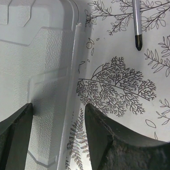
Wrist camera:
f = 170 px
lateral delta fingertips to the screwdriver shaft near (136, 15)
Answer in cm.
right: 5.9 centimetres
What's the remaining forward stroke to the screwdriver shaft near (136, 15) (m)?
around 0.043 metres
